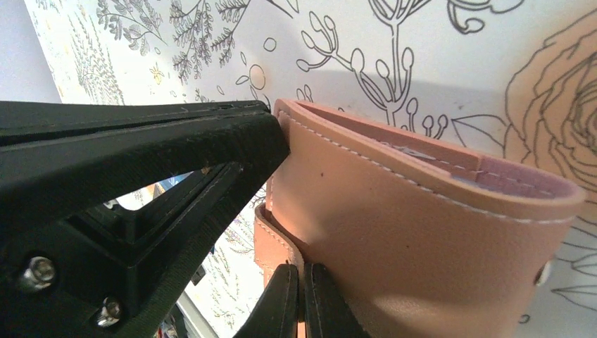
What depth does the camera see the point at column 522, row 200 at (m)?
~0.049m

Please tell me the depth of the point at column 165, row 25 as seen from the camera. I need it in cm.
~14.4cm

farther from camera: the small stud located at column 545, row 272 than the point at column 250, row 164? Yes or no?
no

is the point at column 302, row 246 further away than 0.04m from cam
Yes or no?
yes

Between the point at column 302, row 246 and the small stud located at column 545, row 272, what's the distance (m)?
~0.058m

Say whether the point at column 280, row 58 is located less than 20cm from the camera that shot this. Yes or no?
yes

